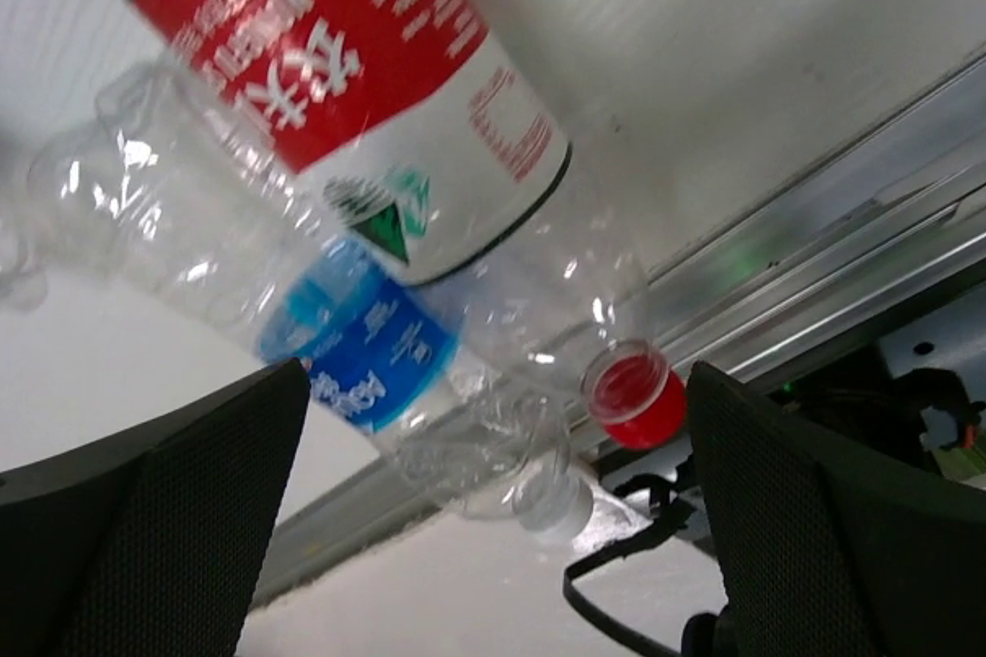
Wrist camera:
The TCP must translate sideways to align with the bottle at (x=316, y=13), by 35mm left.
Looking down the gripper's axis, the fingertips are behind the bottle at (x=316, y=13) by 44mm.
